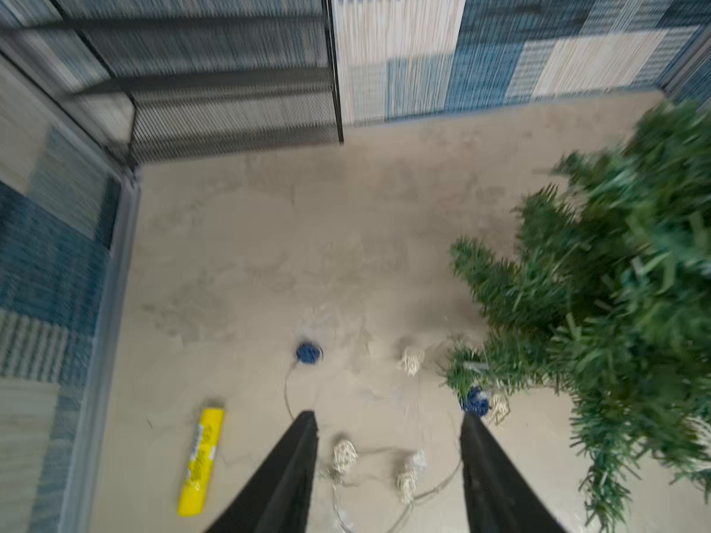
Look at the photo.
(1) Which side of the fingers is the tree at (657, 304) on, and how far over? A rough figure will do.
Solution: 5 inches to the right.
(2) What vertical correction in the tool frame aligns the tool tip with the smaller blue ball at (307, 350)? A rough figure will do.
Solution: In gripper coordinates, the vertical correction needed to align with the smaller blue ball at (307, 350) is 8 inches down.
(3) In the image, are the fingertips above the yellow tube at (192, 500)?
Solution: Yes.
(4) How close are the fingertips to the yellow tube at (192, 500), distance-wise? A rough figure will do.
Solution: About 15 inches.
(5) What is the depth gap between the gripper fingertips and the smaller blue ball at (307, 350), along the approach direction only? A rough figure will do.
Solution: The smaller blue ball at (307, 350) is 10 inches ahead.
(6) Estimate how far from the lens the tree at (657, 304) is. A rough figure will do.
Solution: 6 inches or so.
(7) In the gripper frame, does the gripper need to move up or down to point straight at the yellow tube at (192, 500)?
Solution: To aim directly at the yellow tube at (192, 500), the end effector must shift, in its own frame, down.
